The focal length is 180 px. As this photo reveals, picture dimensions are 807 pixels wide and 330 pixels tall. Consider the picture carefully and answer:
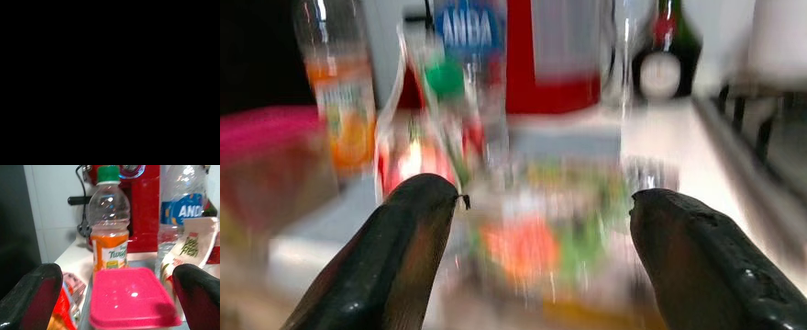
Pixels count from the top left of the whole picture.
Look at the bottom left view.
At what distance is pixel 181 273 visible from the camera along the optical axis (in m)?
0.09

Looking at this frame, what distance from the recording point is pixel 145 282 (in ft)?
0.59

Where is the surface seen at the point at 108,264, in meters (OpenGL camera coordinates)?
(-0.002, -0.024, -0.250)

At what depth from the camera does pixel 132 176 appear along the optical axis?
438 mm

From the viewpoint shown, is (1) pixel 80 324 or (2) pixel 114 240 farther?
(2) pixel 114 240

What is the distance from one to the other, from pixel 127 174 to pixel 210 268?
310mm

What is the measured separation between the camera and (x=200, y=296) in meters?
0.07

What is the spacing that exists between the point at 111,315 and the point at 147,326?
0.03 m

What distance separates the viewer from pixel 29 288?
2.59 inches

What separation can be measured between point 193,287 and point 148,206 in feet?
1.31

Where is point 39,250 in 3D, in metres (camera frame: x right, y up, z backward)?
(-0.270, -0.013, -0.674)

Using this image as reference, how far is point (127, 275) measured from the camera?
0.648ft

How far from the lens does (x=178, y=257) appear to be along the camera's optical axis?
9.40 inches

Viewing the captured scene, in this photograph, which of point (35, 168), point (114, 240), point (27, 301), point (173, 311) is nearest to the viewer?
point (27, 301)

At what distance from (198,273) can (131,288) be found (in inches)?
3.75

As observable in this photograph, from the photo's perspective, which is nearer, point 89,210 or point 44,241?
point 89,210

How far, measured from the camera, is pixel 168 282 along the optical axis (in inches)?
9.40

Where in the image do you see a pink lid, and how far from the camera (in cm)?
(131, 301), 15.1 cm

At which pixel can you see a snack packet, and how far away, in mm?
(64, 318), 154 mm
